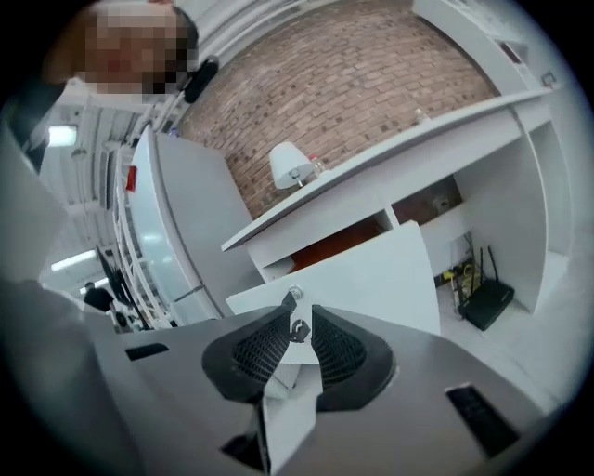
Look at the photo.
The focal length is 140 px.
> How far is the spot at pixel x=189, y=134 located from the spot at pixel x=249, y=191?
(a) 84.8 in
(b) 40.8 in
(b)
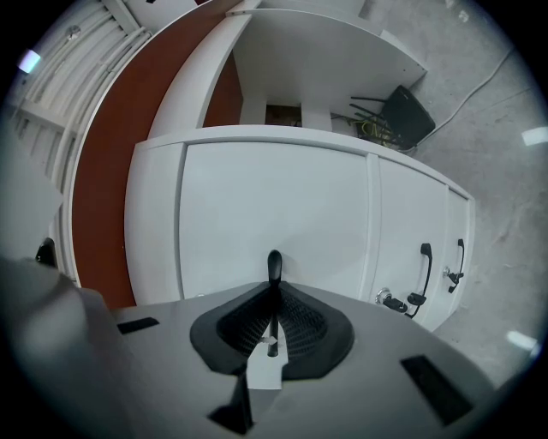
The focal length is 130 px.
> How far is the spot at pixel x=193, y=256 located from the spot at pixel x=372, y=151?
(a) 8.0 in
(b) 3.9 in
(a)
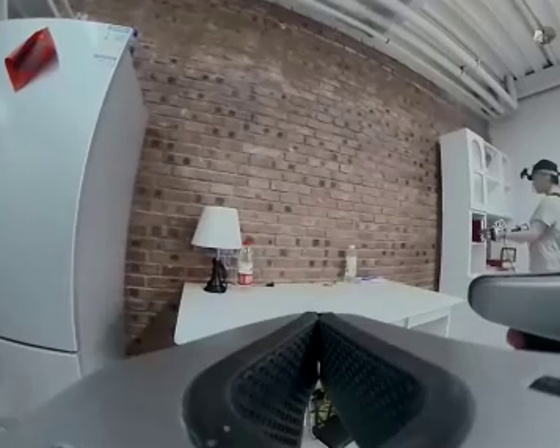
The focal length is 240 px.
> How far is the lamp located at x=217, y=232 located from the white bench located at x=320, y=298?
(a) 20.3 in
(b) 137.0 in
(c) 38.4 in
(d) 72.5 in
(a)
